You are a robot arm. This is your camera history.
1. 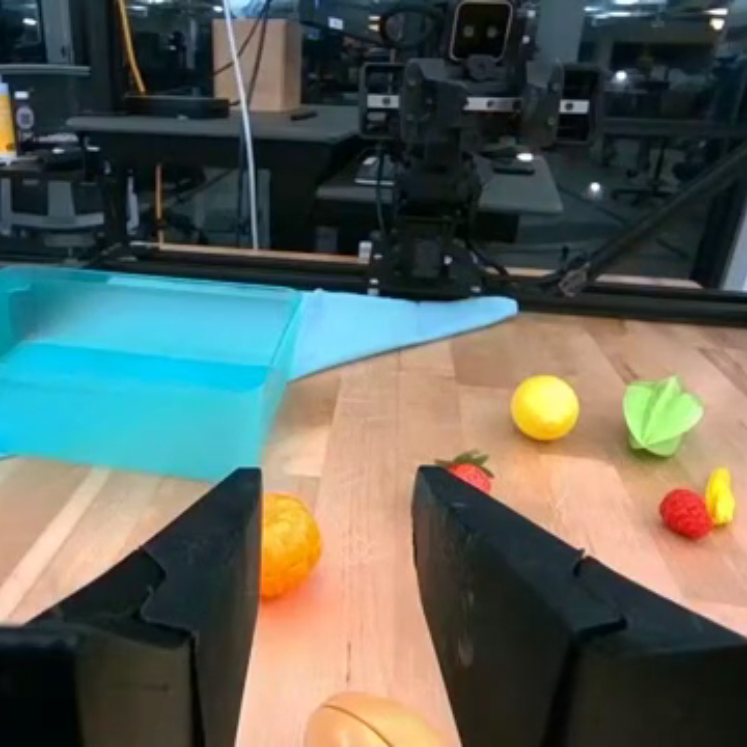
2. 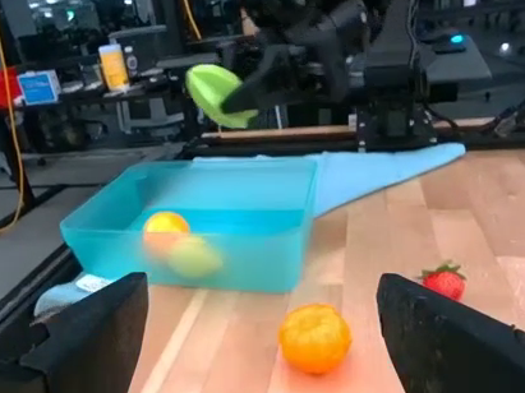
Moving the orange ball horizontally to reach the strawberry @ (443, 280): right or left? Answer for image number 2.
right
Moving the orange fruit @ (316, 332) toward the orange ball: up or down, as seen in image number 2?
up
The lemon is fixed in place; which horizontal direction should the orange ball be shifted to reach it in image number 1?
right
